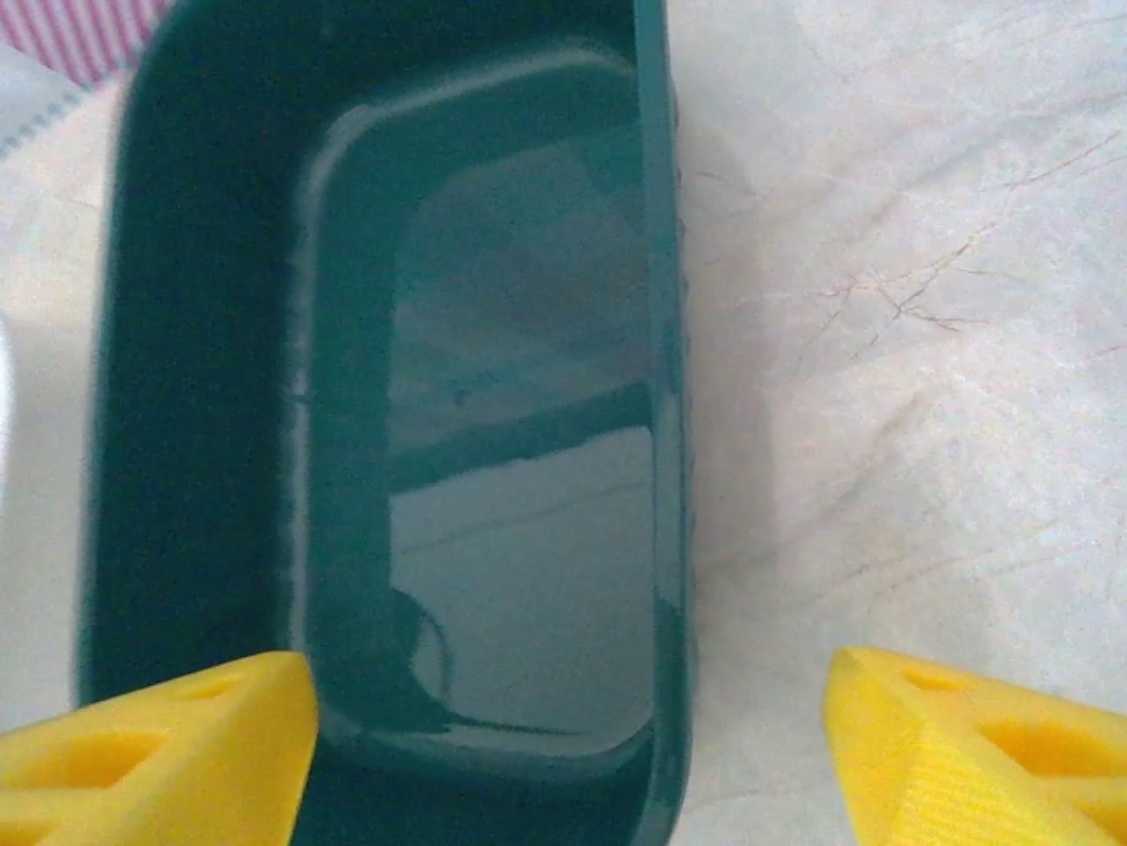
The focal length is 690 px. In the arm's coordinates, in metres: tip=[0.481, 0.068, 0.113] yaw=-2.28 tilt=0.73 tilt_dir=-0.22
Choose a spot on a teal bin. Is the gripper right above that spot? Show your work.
Teal bin: pixel (390, 445)
Where the gripper would land: (709, 617)
Offset right in the image ≈ -0.100 m
Offset up in the image ≈ 0.052 m
Image right, in the arm's axes = (cos(yaw), sin(yaw)) = (cos(-2.28), sin(-2.28)) = (-0.651, -0.759)
Image up, in the arm's axes = (-sin(yaw), cos(yaw)) = (0.759, -0.651)
Move = offset right × image right + offset up × image up = -0.100 × (-0.651, -0.759) + 0.052 × (0.759, -0.651) = (0.105, 0.042) m
Goal = tip + move = (0.481, 0.068) + (0.105, 0.042) = (0.586, 0.110) m
Distance to move = √(0.105² + 0.042²) = 0.113 m
Lined up (within 0.02 m)? 0.113 ≥ 0.02, so no
